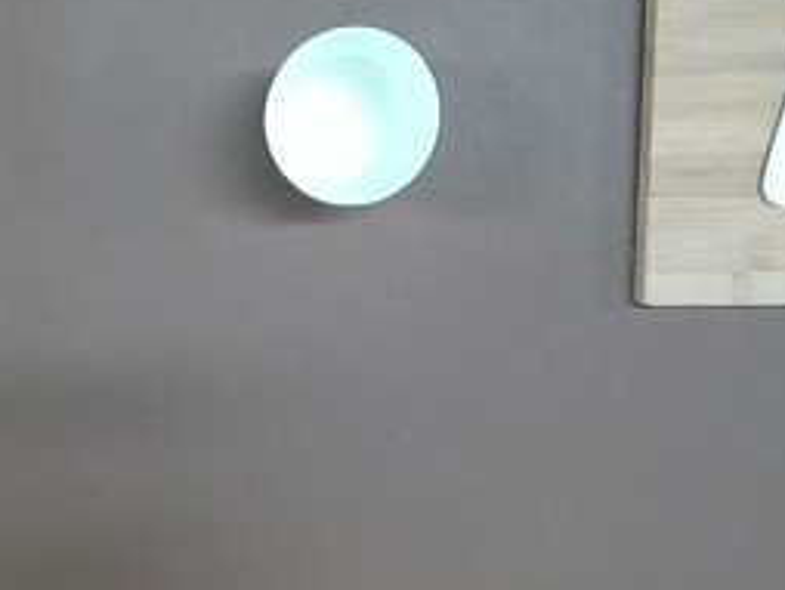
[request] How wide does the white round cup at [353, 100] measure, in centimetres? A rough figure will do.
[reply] I'd put it at 8 centimetres.
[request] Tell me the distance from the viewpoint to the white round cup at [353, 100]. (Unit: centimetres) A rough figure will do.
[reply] Estimated at 56 centimetres.
